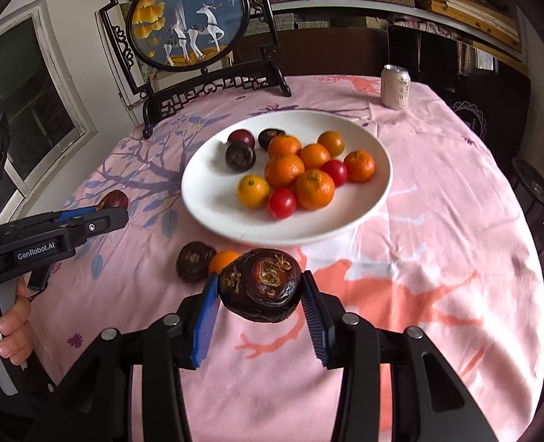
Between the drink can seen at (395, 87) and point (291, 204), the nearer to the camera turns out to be point (291, 204).
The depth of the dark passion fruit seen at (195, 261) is 20.2 centimetres.
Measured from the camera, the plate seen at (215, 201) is 26.1 centimetres away.
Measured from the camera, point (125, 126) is 117.0 centimetres away.
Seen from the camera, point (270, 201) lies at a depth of 21.8 centimetres.
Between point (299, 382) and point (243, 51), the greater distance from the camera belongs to point (243, 51).
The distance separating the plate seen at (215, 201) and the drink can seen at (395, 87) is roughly 41.0 centimetres.
